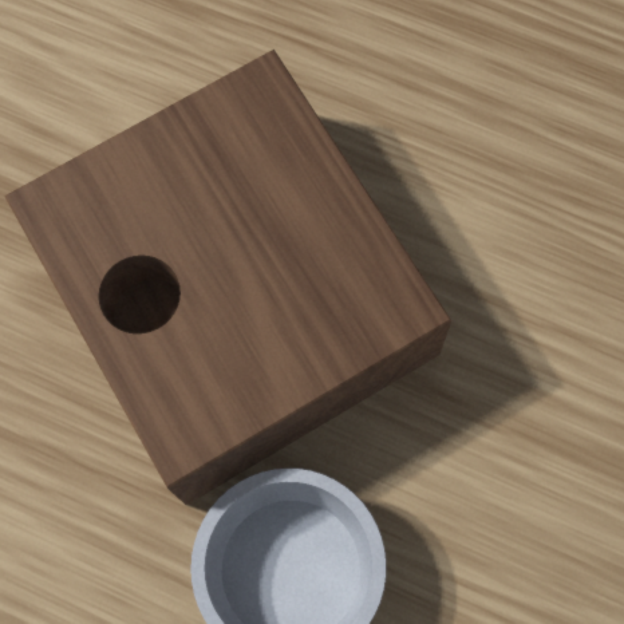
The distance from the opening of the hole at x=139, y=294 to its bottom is 0.021 m.
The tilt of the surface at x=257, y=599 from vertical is 90 degrees.
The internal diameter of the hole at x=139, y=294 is 0.021 m.
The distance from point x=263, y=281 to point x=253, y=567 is 0.076 m.
